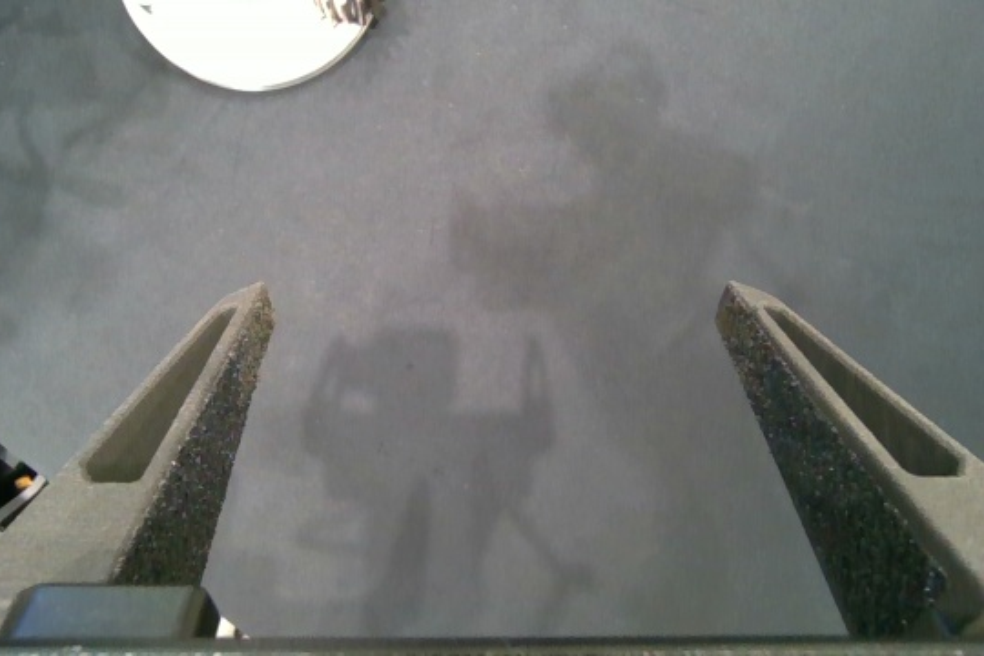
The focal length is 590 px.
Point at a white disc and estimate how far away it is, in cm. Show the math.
Location: (246, 44)
Endpoints: (152, 45), (354, 45)
Size in the image = 354 − 152 = 202 px
True size ≈ 10.3 cm
Distance = focal length × true size / size in the image = 590 × 10.3 / 202 = 30.1 cm
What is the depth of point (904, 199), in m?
0.321
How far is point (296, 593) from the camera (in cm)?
31.2
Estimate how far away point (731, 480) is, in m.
0.319
